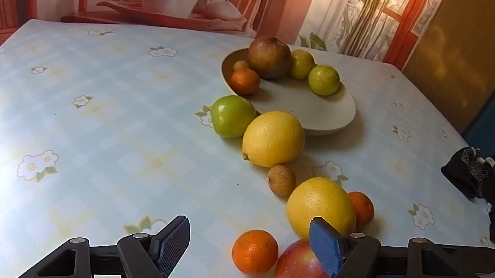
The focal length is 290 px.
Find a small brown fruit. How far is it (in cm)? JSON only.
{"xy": [280, 177], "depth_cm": 26.2}
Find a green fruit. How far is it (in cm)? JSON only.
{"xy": [233, 113], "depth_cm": 28.4}
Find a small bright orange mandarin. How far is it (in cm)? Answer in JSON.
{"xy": [254, 248], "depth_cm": 19.5}
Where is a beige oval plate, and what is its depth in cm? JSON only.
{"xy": [321, 115], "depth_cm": 38.5}
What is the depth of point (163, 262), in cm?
9.4
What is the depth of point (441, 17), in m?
0.63
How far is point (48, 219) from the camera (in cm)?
19.2
